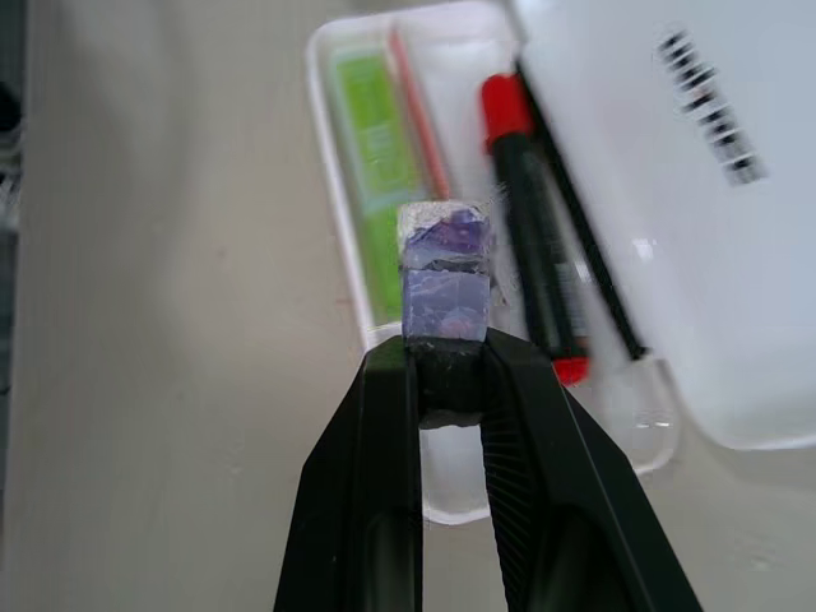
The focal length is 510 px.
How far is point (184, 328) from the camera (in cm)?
18.1
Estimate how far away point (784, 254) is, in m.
0.127
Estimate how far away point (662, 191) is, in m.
0.160
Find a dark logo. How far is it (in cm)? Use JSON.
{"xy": [706, 105], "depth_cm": 14.2}
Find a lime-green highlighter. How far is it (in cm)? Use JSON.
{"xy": [386, 181], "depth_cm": 18.8}
